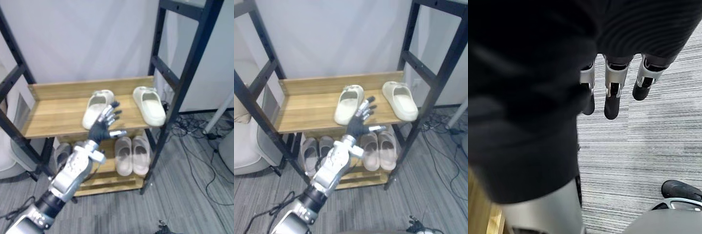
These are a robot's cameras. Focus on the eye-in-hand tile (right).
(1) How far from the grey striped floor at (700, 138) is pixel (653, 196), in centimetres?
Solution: 21.2 cm
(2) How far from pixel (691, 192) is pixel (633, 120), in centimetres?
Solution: 25.6 cm
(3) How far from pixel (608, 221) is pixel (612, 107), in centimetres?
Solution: 47.4 cm
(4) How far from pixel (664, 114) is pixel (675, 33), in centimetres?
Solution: 50.3 cm
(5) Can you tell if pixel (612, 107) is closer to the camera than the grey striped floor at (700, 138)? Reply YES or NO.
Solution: YES
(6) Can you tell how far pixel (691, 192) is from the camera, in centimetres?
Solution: 43.8 cm
